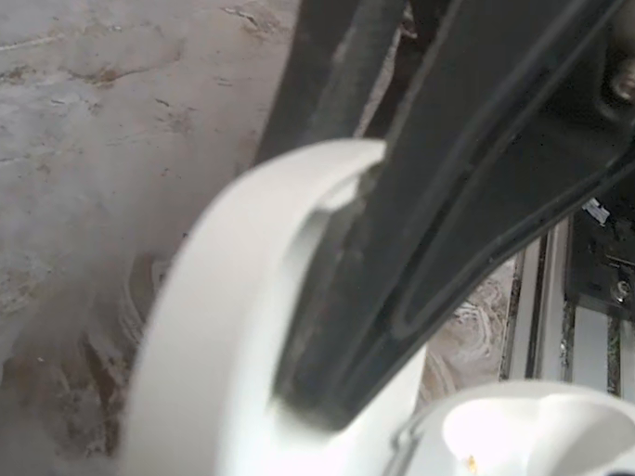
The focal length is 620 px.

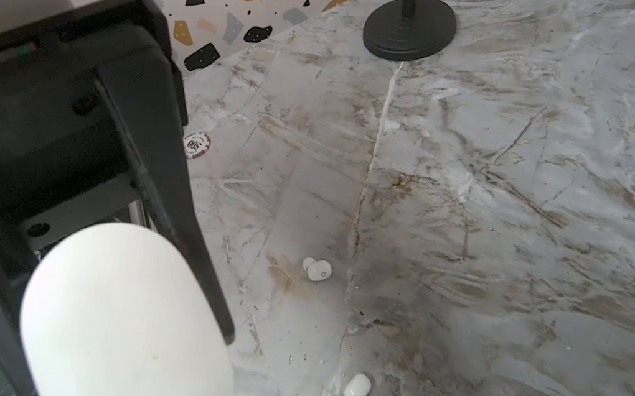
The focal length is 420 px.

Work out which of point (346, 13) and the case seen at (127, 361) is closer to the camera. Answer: The case seen at (127, 361).
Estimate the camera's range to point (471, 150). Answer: 0.445 m.
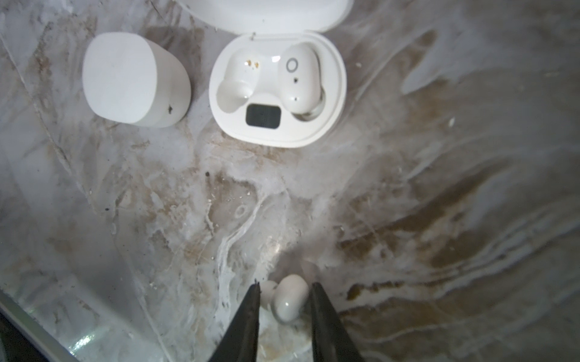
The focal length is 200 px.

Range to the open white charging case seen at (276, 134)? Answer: 0.080 m.
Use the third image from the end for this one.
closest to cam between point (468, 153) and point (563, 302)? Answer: Point (468, 153).
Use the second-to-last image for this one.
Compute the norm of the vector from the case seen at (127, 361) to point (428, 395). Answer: 0.277 m.
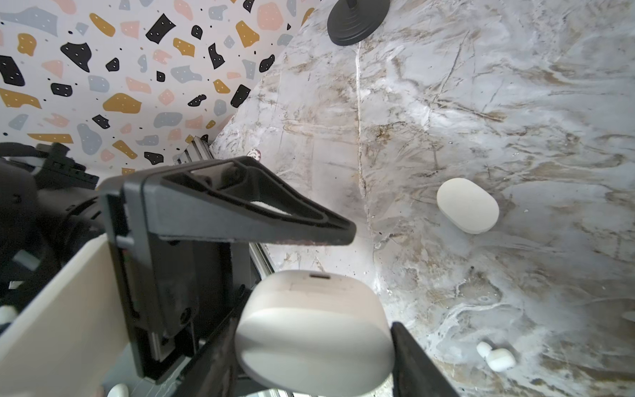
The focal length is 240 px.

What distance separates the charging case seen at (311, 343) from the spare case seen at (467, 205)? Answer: 0.227 m.
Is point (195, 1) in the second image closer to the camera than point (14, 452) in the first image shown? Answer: No.
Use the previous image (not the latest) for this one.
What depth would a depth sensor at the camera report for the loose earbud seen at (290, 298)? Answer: 0.090 m.
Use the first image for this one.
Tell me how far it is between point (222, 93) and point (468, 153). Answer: 0.457 m.
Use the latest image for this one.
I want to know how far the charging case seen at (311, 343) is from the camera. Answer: 0.085 m.
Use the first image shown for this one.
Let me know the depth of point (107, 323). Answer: 0.378 m.
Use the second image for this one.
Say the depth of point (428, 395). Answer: 0.315 m.
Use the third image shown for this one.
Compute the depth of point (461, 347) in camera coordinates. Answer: 0.078 m.
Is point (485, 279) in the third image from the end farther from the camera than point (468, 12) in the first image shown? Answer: Yes.
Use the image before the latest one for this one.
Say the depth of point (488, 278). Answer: 0.073 m.
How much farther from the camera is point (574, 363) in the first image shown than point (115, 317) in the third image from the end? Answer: 0.277 m.
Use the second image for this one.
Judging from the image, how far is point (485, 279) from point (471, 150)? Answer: 0.135 m.
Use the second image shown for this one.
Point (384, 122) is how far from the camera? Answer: 0.487 m.
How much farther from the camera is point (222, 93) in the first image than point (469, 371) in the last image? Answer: 0.280 m.
